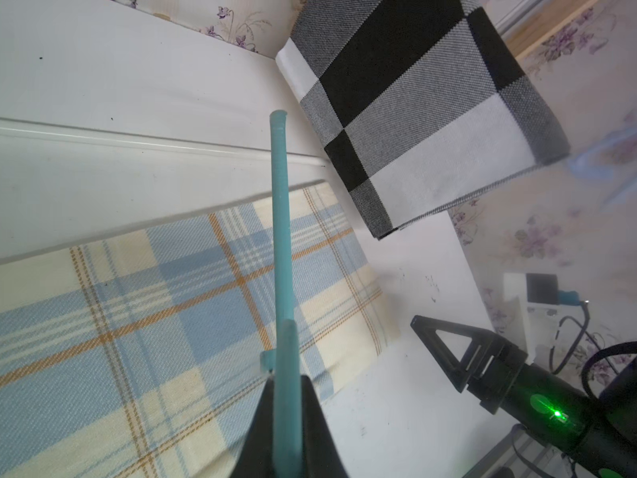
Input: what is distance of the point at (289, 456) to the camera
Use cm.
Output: Its depth is about 6.2 centimetres.
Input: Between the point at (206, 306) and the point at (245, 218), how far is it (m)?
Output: approx 0.116 metres
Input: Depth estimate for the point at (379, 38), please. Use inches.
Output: About 11.4 inches from the camera.
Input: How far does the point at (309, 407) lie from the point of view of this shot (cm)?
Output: It's roughly 7.7 centimetres from the lens.
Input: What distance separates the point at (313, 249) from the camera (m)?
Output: That's 0.393 metres.
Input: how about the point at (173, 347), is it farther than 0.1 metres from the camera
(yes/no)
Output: Yes.
